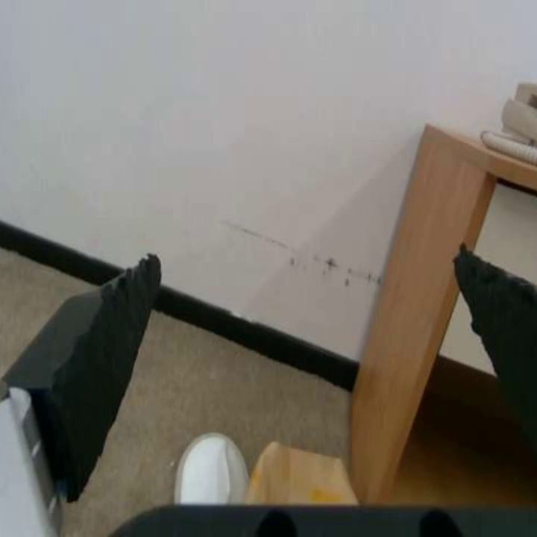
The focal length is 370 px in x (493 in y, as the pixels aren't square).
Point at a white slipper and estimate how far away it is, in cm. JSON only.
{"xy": [212, 474], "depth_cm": 54.2}
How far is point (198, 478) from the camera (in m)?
0.532
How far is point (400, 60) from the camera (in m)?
0.614
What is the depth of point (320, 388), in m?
0.802
